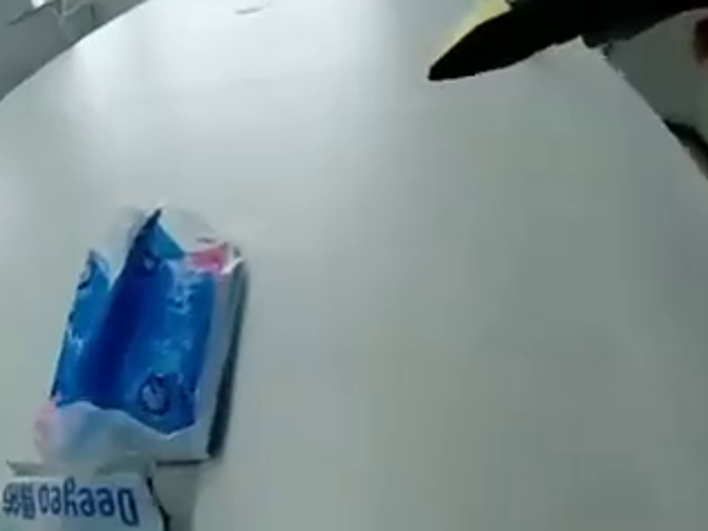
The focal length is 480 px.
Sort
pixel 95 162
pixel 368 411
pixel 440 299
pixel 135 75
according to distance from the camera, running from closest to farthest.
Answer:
pixel 368 411 < pixel 440 299 < pixel 95 162 < pixel 135 75

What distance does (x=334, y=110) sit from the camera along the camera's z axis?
0.436 meters

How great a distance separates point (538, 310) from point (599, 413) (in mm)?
67

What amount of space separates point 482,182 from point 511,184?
21 mm

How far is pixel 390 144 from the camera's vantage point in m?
0.377

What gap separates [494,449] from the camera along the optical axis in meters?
0.189

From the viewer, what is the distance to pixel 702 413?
0.180 metres

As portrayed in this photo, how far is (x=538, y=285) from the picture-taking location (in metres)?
0.253

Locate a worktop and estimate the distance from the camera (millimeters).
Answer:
(543, 193), 312 millimeters

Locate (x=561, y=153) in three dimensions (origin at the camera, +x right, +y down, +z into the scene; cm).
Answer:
(15.9, -9.5, 34.8)

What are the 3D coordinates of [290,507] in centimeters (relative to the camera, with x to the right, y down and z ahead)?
(-3.1, 10.1, 18.4)

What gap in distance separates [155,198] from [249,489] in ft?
0.880

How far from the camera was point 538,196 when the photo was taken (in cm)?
31.0

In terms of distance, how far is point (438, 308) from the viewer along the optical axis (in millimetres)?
250

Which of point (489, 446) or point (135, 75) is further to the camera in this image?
point (135, 75)

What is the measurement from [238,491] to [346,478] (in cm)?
5.0

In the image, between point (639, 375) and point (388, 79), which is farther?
point (388, 79)

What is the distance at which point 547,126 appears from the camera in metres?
0.380
